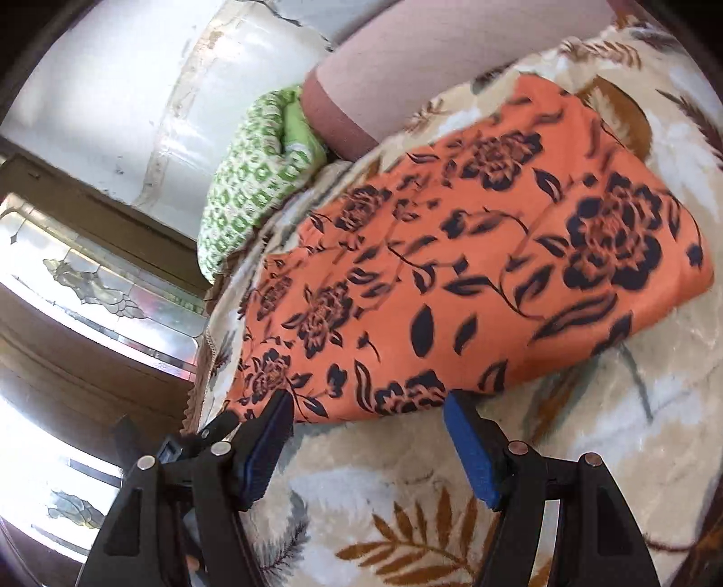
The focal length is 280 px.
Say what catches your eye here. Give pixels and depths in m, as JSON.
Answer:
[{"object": "green-and-white checked pillow", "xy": [253, 180], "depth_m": 0.469}]

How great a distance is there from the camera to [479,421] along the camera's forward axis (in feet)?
0.283

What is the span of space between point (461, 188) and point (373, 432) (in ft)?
0.645

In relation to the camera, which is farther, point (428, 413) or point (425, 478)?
point (428, 413)

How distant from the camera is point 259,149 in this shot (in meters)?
0.442

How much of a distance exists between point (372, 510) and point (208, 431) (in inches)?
5.31

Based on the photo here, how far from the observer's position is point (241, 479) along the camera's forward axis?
0.209ft

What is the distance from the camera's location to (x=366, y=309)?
215 millimetres

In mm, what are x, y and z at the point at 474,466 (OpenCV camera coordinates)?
(35, 48, 76)

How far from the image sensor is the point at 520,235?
0.144m

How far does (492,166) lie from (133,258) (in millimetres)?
1241

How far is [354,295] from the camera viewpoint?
0.233m

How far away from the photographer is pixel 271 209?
0.503m

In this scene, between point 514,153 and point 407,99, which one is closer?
point 514,153

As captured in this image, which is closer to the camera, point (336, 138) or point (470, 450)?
point (470, 450)

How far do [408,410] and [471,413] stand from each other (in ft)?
0.263

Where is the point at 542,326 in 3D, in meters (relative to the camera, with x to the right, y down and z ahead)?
(0.086, 0.004, 0.117)

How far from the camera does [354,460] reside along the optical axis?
0.598ft
